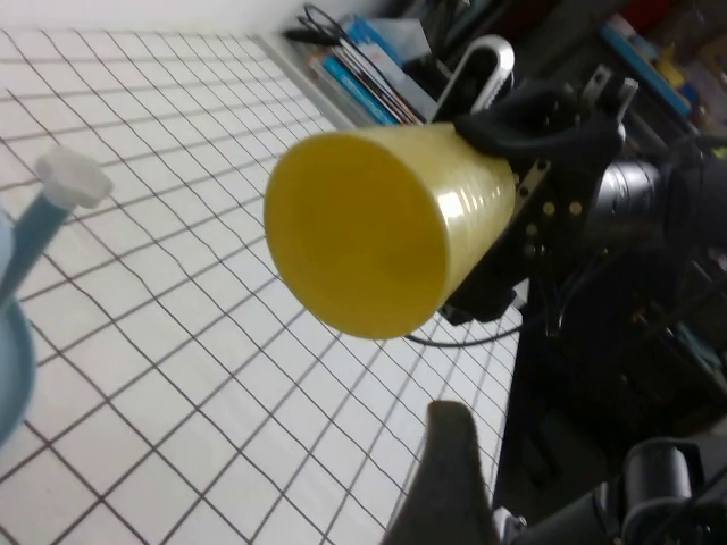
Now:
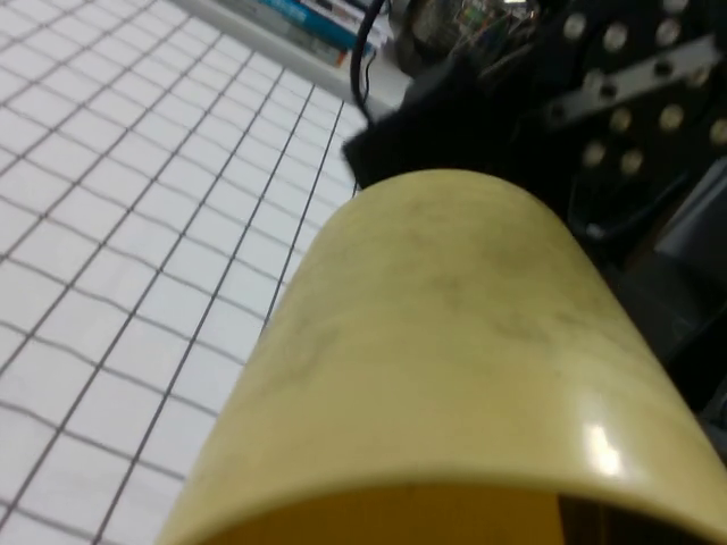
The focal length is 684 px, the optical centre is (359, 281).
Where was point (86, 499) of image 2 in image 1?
[161, 357]
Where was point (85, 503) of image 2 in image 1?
[159, 359]
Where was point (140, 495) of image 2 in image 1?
[194, 372]
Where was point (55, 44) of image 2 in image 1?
[219, 102]
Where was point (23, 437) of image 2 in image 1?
[132, 306]
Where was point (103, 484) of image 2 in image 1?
[174, 355]
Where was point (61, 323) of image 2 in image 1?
[175, 257]
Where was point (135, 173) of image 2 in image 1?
[249, 196]
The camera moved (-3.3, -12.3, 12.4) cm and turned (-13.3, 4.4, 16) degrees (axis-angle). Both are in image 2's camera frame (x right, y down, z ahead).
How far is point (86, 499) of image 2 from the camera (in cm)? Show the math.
Same point in image 1: (161, 357)
Lens distortion: small
With the camera's turn undone = (161, 357) rotated by (13.3, -4.4, -16) degrees = (112, 260)
Disparity in y = 260 - 499 = -239 px
Pixels from centre = 260 - 281 = -21 px
Depth = (focal length * move down - pixels from centre * move ahead) / disparity = (684 * (-12.3) - (-21) * 12.4) / (-239) = (-8413.2 - (-260.4)) / (-239) = -8152.8 / (-239) = 34.1 cm
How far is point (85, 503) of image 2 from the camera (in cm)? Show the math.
Same point in image 1: (159, 359)
Lens distortion: small
With the camera's turn undone = (159, 359) rotated by (13.3, -4.4, -16) degrees = (111, 262)
Disparity in y = 262 - 503 = -241 px
Pixels from centre = 262 - 281 = -19 px
Depth = (focal length * move down - pixels from centre * move ahead) / disparity = (684 * (-12.3) - (-19) * 12.4) / (-241) = (-8413.2 - (-235.6)) / (-241) = -8177.6 / (-241) = 33.9 cm
